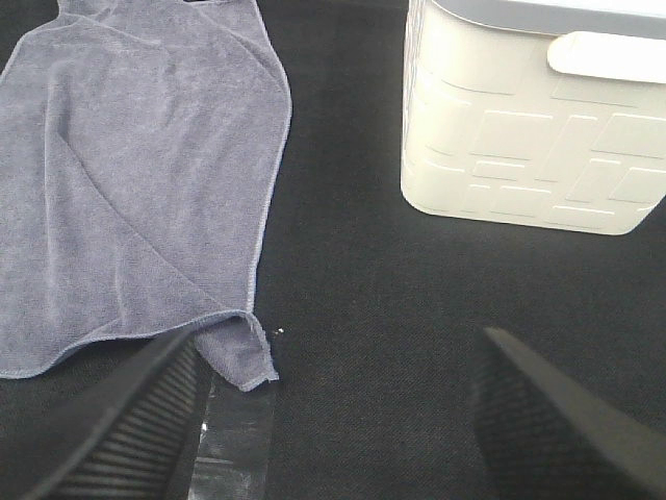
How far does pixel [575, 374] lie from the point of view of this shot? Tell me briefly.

The distance between the lens and pixel [575, 374] is 387 millimetres.

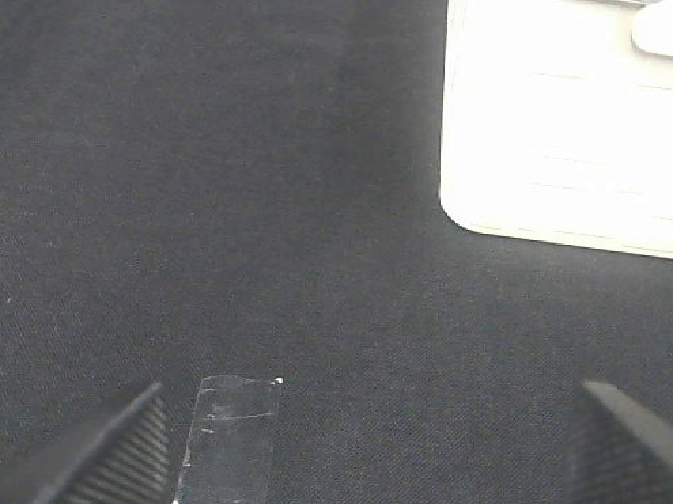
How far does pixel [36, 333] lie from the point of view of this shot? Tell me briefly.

The distance between the lens and pixel [36, 333] is 403 millimetres.

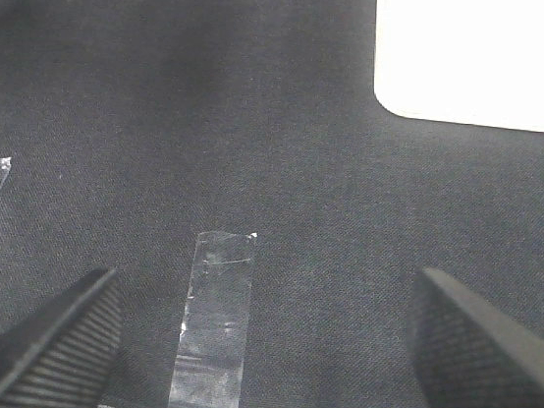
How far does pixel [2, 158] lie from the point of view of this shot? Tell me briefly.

The distance between the lens and pixel [2, 158] is 407 millimetres.

